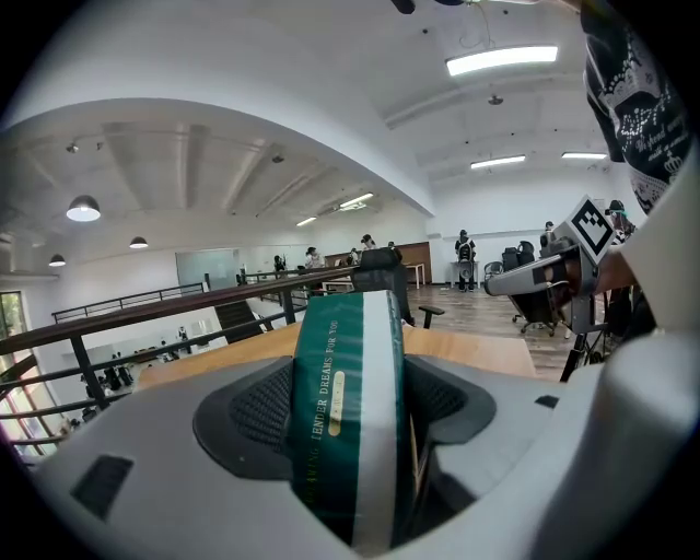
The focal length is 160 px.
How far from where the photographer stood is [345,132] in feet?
4.814

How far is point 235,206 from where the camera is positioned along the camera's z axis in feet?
15.530

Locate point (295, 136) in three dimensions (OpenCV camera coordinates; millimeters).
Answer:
(-422, -1147, 1049)

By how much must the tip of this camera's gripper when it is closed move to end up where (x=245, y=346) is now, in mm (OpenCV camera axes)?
(-448, 237, 502)

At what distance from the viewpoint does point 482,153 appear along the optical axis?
2.670m

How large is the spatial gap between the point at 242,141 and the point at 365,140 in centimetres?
232.5

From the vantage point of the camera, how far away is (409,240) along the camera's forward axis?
17.161 feet

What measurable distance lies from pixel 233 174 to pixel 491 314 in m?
6.305

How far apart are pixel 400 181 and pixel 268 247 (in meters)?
5.095

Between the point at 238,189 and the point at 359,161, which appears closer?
the point at 359,161

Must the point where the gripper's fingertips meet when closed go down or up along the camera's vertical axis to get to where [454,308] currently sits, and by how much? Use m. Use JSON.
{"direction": "down", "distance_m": 0.529}

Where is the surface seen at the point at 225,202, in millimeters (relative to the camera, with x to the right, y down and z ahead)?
(-4001, -2478, 4387)

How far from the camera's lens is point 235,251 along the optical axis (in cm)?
534.8

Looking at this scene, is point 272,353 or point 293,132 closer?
point 272,353

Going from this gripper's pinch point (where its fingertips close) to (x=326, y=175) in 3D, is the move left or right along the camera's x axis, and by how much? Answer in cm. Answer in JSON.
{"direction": "left", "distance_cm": 58.2}

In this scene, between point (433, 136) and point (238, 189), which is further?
point (238, 189)

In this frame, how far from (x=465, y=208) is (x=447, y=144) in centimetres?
183.7

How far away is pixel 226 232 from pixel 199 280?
190.2cm

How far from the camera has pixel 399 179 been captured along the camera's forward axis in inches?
97.39

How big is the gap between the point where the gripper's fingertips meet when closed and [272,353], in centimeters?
57.5

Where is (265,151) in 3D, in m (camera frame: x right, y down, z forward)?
(-1.684, -2.580, 2.645)

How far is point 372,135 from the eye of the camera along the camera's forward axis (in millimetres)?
1924

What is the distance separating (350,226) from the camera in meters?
5.857

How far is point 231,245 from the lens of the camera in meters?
5.069

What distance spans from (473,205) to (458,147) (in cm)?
166.0

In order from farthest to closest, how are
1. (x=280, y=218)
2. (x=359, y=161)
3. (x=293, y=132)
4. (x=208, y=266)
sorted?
(x=280, y=218) → (x=208, y=266) → (x=359, y=161) → (x=293, y=132)

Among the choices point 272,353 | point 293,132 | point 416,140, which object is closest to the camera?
point 272,353
